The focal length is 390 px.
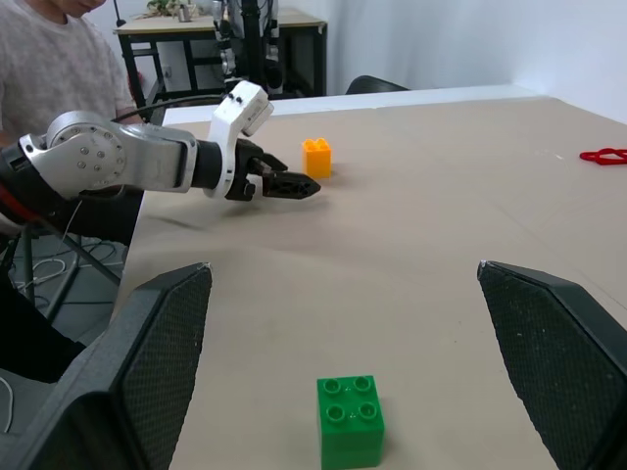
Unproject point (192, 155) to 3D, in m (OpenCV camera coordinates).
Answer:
(-0.108, -0.075, 0.360)

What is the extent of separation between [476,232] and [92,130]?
1.163 feet

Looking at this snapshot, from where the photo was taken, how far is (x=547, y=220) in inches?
15.74

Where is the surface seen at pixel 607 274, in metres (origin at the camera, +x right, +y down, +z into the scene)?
(0.252, 0.033, 0.325)

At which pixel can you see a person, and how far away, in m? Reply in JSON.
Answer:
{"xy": [59, 59], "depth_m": 0.923}

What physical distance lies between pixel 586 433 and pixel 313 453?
17.0 cm

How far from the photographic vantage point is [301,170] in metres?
0.507

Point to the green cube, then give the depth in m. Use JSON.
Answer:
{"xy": [350, 418], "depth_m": 0.186}

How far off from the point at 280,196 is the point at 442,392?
0.258m

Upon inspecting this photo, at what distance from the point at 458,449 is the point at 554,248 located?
9.35 inches

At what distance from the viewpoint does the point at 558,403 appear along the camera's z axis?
0.071m

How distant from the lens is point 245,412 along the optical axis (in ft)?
0.740

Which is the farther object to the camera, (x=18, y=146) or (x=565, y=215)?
(x=565, y=215)

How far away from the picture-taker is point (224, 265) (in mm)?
345

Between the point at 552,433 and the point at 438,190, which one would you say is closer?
the point at 552,433

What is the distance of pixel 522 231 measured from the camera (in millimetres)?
384

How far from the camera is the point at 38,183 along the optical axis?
0.988 feet

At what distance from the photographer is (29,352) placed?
87.2 cm

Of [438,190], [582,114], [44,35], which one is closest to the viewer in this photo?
[438,190]
